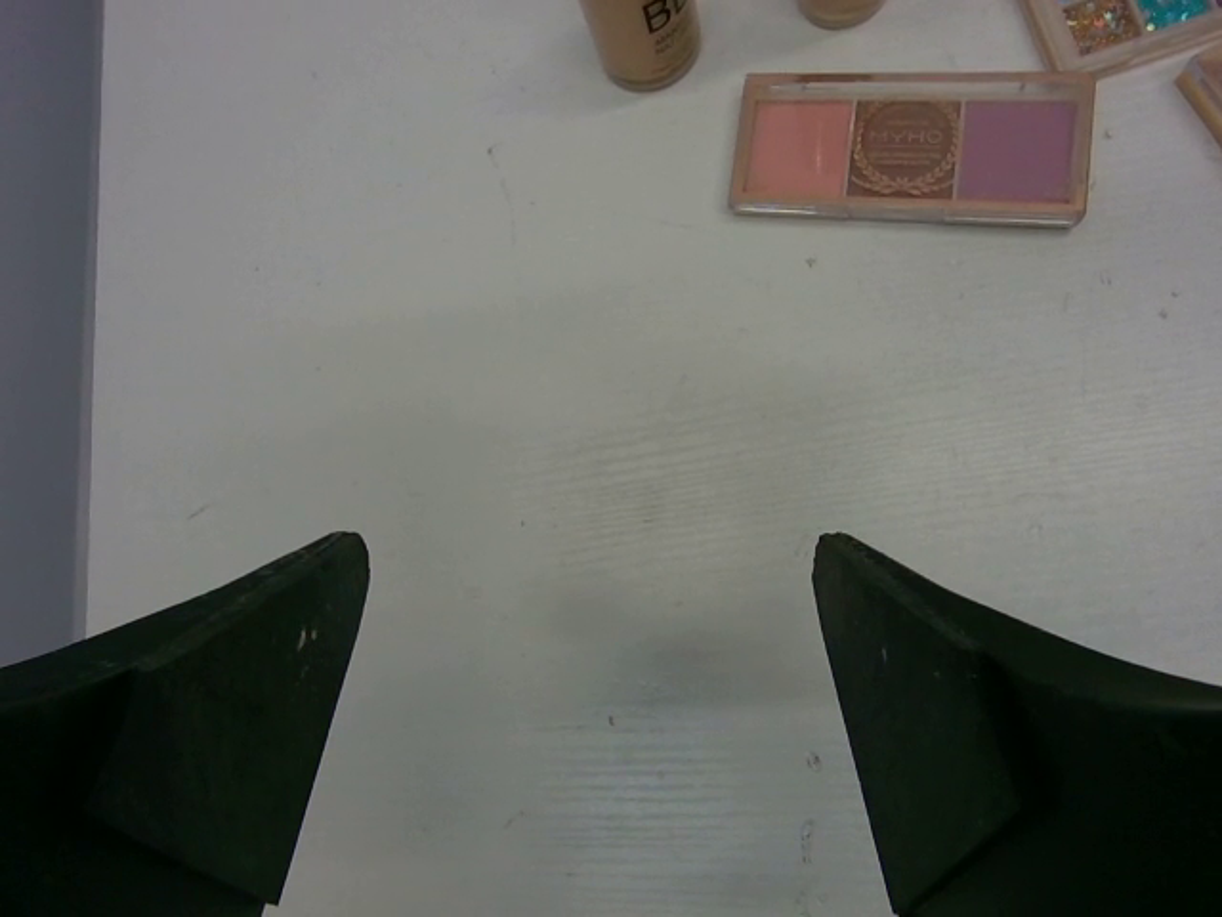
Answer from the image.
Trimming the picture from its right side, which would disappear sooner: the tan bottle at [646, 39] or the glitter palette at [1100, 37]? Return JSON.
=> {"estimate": "the glitter palette"}
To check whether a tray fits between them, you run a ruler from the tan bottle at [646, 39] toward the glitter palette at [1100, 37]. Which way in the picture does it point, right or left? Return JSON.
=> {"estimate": "right"}
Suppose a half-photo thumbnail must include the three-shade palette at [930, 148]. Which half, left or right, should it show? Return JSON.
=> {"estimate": "right"}
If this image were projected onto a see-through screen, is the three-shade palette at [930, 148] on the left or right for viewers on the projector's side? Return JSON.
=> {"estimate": "right"}
